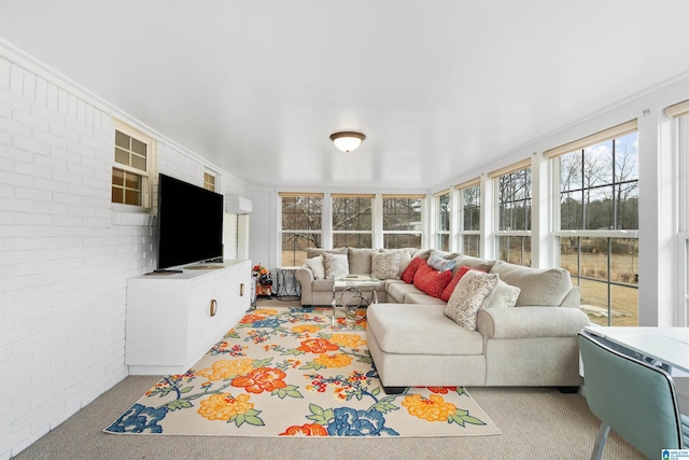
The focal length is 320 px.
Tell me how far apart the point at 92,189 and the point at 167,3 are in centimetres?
163

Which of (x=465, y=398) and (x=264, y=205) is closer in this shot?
(x=465, y=398)

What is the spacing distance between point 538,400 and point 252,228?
5472mm

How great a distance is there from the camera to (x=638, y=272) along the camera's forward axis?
2.31 metres

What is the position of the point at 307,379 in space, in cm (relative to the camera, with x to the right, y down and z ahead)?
(-31, 126, 270)

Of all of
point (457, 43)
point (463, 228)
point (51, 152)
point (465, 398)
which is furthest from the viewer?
point (463, 228)

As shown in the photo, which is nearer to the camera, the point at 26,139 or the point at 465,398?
the point at 26,139

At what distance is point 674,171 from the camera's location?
7.11 ft

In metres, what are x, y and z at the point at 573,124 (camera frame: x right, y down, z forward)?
(2.04, -0.94, 2.85)

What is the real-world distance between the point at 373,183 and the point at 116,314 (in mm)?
4663

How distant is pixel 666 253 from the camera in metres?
2.16

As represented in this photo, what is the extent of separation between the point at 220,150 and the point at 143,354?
231 centimetres

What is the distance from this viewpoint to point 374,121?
9.10ft

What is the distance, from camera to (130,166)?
9.49 ft

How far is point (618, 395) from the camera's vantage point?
1265 mm

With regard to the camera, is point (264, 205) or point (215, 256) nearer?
point (215, 256)

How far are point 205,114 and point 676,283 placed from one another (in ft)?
12.0

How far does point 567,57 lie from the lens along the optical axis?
5.74 feet

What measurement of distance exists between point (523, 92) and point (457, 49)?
0.85m

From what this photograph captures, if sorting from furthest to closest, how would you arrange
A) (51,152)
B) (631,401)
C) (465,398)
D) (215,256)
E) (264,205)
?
(264,205), (215,256), (465,398), (51,152), (631,401)

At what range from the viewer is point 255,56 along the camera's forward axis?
175cm

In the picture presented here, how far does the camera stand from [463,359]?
246 centimetres

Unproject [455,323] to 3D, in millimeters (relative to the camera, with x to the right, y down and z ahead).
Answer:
(921, 774, 2646)
